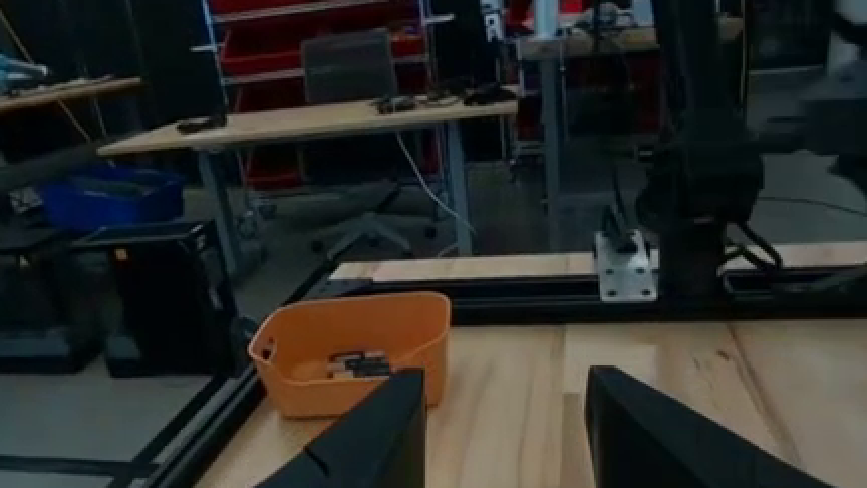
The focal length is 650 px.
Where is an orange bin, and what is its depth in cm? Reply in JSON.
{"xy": [352, 340], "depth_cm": 56.9}
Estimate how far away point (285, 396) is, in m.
0.49
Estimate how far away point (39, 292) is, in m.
2.44
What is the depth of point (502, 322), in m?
0.62
